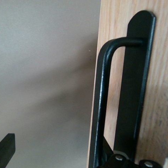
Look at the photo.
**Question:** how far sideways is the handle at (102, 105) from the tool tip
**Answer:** It's 4.0 centimeters to the right.

